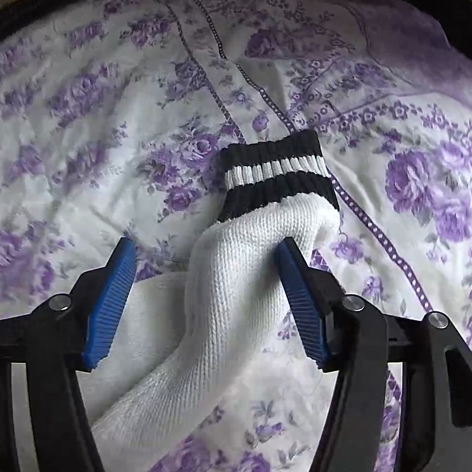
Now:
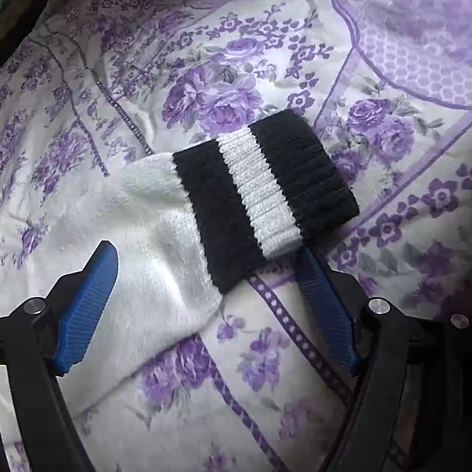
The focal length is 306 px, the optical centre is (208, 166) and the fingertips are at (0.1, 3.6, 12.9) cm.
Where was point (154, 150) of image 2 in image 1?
[383, 232]
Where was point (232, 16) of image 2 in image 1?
[438, 110]
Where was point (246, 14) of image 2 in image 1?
[451, 117]
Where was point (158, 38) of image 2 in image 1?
[365, 89]
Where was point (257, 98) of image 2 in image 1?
[470, 215]
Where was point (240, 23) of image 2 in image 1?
[447, 124]
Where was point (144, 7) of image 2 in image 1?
[312, 28]
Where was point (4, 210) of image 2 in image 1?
[82, 197]
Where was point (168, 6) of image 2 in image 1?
[347, 46]
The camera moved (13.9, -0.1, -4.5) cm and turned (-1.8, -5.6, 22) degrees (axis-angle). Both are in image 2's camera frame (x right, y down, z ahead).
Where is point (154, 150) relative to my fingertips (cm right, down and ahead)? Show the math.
Same point in image 1: (383, 232)
Lens distortion: too large to triangulate
Depth by eye ≈ 17.1 cm
Right of the camera = (x − centre x) × depth ÷ focal length = (154 − 208) × 17.1 ÷ 306 = -3.0 cm
Down from the camera = (y − centre y) × depth ÷ focal length = (150 − 166) × 17.1 ÷ 306 = -0.9 cm
From the fingertips = (right, down, depth) − fingertips = (-3.0, -0.9, 17.1) − (0.1, 3.6, 12.9) = (-3.1, -4.5, 4.2) cm
Would the fingertips close on that exact spot? no
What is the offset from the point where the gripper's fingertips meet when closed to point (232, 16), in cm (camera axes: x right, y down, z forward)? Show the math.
Same point in image 1: (438, 110)
Lens distortion: too large to triangulate
Depth by eye ≈ 19.8 cm
Right of the camera ≈ 1.7 cm
Down from the camera ≈ -10.6 cm
From the fingertips = (right, down, depth) − fingertips = (1.7, -10.6, 19.8) − (0.1, 3.6, 12.9) = (1.6, -14.2, 6.9) cm
Would the fingertips close on that exact spot? no
